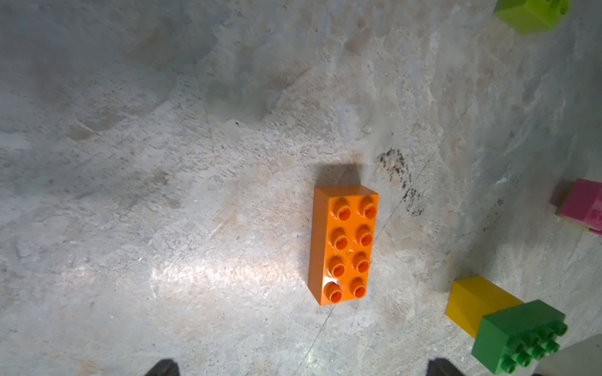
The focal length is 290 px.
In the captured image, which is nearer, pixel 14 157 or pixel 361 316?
pixel 14 157

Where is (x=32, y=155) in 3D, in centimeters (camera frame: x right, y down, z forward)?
(-10.7, -1.2, 11.8)

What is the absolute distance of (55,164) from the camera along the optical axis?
12.1 centimetres

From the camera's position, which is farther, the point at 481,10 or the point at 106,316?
the point at 481,10

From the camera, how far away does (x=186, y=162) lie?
0.14 meters

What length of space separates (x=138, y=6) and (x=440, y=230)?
21.9cm

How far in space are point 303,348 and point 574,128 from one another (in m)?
0.28

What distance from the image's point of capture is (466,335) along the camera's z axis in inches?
10.61

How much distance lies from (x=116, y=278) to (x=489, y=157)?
0.25m

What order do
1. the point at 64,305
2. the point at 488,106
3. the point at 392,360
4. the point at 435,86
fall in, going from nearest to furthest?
the point at 64,305 < the point at 435,86 < the point at 488,106 < the point at 392,360

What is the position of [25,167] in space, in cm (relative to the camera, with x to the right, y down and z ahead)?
(-11.0, -0.8, 11.8)

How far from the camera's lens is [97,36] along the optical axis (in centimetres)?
11.7

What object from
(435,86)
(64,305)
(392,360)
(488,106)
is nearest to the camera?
(64,305)

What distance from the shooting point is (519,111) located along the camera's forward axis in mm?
214

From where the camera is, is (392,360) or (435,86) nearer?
(435,86)

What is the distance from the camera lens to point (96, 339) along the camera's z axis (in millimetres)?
144

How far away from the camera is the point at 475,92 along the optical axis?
195 mm

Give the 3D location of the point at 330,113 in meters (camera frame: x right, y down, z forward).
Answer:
(0.016, -0.038, 0.161)

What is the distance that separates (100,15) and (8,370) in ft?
0.51

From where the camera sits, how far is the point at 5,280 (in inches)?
4.89

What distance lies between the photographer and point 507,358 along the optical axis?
0.19 meters

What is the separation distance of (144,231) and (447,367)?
13.5 cm

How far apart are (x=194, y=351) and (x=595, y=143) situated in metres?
0.36
